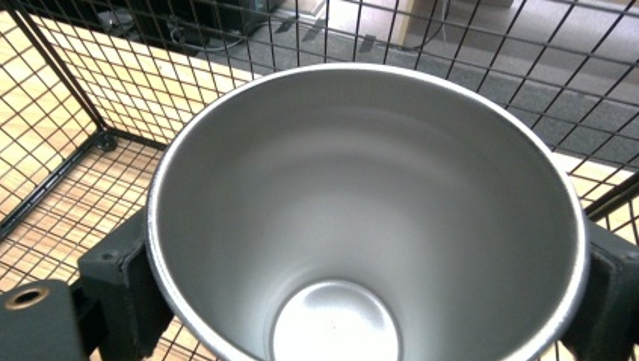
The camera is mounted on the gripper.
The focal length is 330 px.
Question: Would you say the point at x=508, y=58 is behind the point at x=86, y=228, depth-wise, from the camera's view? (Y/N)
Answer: Y

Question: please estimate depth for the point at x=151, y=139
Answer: ~27 cm

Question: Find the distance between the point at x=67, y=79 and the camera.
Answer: ~23 cm

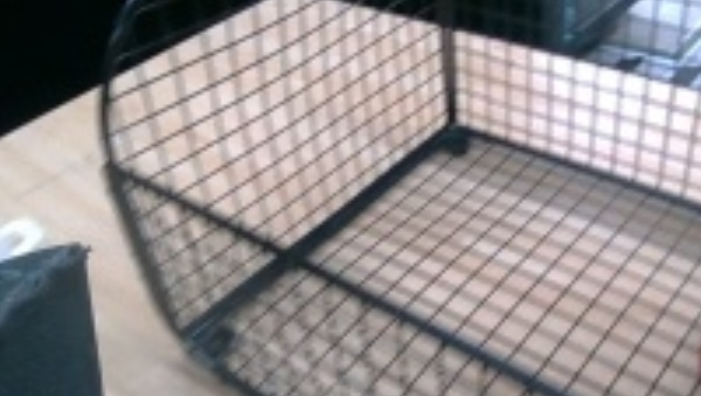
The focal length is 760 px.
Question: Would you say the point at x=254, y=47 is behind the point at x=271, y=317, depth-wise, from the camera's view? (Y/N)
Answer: Y

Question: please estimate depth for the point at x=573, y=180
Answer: ~39 cm

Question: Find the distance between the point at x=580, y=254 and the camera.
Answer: ~35 cm

